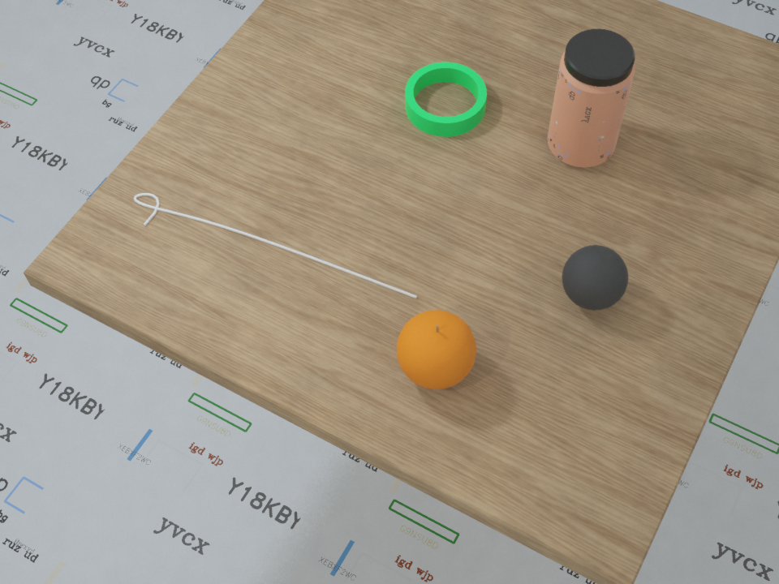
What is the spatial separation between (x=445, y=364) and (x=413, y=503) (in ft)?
2.506

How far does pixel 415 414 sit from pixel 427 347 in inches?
3.10

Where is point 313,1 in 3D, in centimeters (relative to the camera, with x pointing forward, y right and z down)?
(135.0, -9.7, -37.0)

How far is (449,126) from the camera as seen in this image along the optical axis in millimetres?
1212

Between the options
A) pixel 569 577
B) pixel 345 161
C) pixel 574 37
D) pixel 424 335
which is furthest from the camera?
pixel 569 577

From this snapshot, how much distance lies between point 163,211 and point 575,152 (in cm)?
46.2

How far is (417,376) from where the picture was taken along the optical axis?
3.336 ft

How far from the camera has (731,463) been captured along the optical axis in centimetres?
174.5

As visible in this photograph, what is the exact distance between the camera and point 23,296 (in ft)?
6.354

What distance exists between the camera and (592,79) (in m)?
1.081

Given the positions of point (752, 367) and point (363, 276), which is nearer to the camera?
point (363, 276)

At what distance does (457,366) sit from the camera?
3.311 feet

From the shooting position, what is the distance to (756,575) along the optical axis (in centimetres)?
164.7

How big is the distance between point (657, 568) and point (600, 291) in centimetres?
76.9

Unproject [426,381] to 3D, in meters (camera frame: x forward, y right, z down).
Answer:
(1.017, 0.035, 0.086)

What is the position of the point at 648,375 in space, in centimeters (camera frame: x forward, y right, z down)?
(106.2, 25.9, 8.3)

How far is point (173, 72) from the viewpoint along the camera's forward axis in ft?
7.297

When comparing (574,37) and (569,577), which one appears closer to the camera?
(574,37)

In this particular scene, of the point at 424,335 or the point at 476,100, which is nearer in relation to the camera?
the point at 424,335

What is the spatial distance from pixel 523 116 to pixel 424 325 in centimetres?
35.2

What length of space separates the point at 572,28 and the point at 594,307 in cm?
42.3

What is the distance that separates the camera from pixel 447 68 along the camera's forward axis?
1.254m

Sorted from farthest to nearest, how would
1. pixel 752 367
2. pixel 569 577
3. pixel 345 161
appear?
pixel 752 367, pixel 569 577, pixel 345 161
